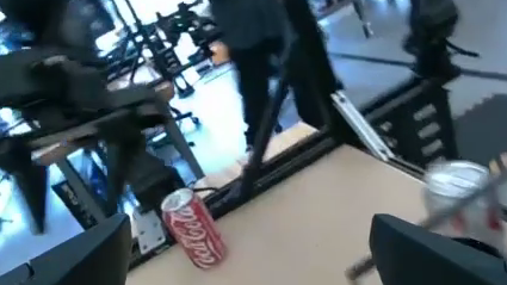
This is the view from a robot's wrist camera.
The side-to-side move that centers the gripper on the canned beverage near <455, 178> is 220 millimetres to the right.
